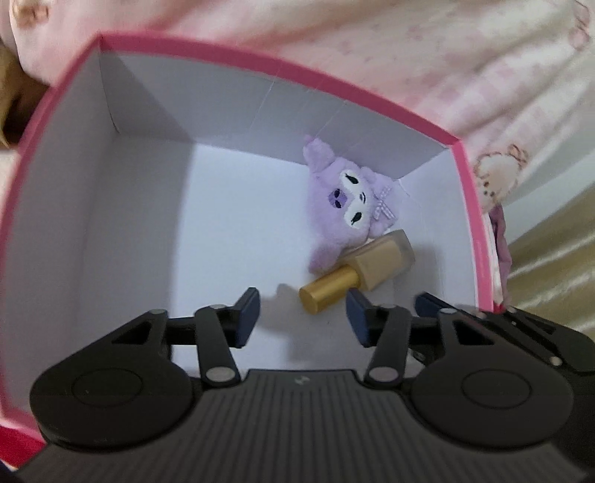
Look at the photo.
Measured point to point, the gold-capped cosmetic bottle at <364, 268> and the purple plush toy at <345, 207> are 0.052 meters apart.
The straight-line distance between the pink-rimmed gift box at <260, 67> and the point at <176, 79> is 0.058 meters.
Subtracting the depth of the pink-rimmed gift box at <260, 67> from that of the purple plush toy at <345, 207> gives 0.076 meters.
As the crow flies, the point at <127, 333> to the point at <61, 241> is 0.114 meters.
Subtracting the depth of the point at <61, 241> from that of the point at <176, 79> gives 0.023 meters.
